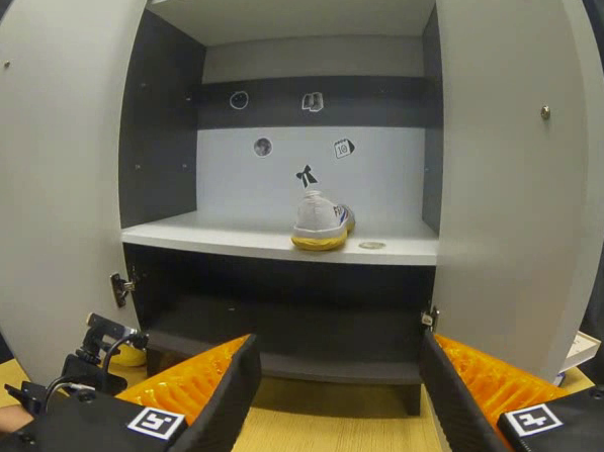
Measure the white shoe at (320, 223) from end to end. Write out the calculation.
True size ≈ 6.6 cm
Edges: (298, 214), (346, 235)
Size in pixels = √((346 - 298)² + (235 - 214)²) = 52 px
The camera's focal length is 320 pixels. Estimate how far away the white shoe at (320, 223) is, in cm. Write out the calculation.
Distance = focal length · true size / size in pixels = 320 · 6.6 / 52 = 40.6 cm
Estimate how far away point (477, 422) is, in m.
0.069
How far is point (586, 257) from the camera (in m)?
0.115
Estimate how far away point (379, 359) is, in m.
0.422
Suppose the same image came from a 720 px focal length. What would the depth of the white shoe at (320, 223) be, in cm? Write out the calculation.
Distance = focal length · true size / size in pixels = 720 · 6.6 / 52 = 91.4 cm
